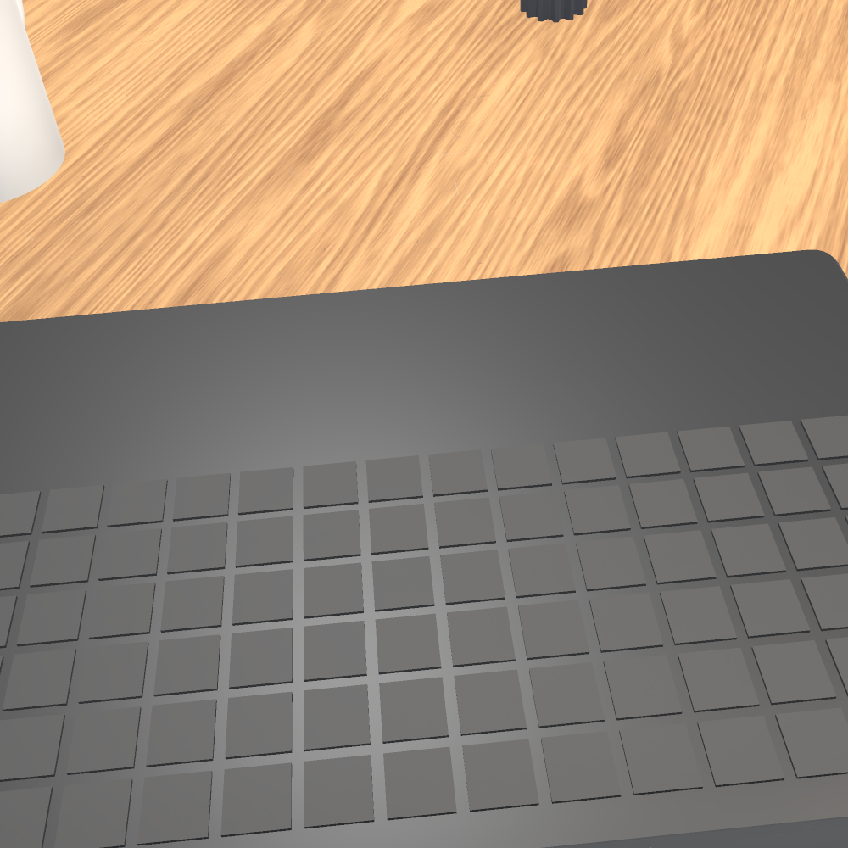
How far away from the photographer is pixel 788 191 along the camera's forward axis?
0.426m

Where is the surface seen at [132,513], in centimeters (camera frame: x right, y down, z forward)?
(-8.5, 2.6, 30.7)

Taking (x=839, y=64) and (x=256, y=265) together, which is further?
(x=839, y=64)

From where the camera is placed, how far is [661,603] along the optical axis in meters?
0.278

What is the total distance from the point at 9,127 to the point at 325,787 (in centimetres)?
31.5

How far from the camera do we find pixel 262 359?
352 mm

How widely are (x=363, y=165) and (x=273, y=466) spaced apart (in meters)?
0.186

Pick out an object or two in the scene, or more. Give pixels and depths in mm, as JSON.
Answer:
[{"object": "laptop", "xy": [432, 566], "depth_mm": 290}]

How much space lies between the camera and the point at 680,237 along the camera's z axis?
40.8 cm

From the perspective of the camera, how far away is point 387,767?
249mm

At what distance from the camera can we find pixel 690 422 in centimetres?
32.3

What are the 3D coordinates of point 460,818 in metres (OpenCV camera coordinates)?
(0.008, 0.090, 0.240)

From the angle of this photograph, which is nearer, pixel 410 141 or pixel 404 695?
pixel 404 695

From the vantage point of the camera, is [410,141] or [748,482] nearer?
[748,482]

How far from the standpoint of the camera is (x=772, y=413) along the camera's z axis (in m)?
0.324

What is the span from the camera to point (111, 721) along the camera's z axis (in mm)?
261

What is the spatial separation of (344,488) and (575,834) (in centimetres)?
11.9

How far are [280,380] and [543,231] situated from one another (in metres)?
0.133
